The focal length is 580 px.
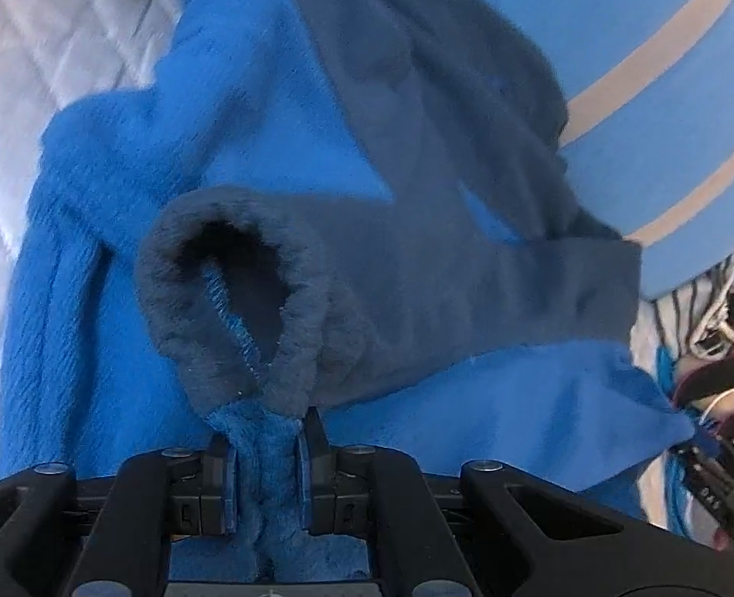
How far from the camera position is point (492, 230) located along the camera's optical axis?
0.36 metres

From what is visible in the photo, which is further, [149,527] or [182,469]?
[182,469]

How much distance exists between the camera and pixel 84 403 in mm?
133

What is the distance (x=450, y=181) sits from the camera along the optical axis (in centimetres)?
31.4

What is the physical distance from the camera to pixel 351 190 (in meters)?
0.23

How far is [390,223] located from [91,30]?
0.15 meters

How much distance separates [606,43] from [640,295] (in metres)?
0.38

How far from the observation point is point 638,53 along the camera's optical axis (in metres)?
0.41

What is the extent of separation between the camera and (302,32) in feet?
0.64

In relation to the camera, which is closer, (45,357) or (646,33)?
(45,357)

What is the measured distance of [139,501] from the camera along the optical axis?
77 mm

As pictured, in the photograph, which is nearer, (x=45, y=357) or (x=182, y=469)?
(x=182, y=469)

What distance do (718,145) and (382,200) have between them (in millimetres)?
460

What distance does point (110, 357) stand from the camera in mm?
142

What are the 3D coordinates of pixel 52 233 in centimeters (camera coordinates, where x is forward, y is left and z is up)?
(13.8, 8.5, 1.8)

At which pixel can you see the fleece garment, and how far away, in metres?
(276, 150), 0.196 metres

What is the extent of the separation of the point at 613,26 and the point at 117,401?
17.30 inches

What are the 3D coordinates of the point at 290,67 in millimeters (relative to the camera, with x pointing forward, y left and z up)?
(197, 26, 85)
